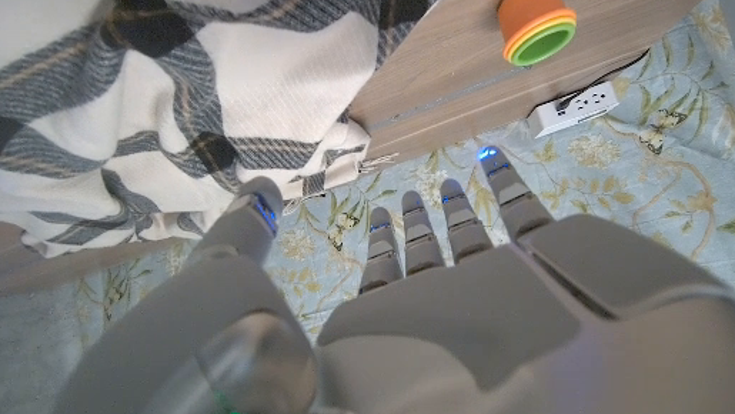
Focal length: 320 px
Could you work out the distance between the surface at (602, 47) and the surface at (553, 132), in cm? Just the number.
23.6
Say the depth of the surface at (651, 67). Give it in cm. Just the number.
56.3
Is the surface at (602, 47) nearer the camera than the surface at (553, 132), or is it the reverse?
surface at (602, 47)
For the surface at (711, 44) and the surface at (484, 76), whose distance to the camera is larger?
surface at (711, 44)
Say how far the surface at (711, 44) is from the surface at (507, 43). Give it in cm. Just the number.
60.4
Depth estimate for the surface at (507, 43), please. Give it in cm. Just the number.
25.8
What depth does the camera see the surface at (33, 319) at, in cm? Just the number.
91.4
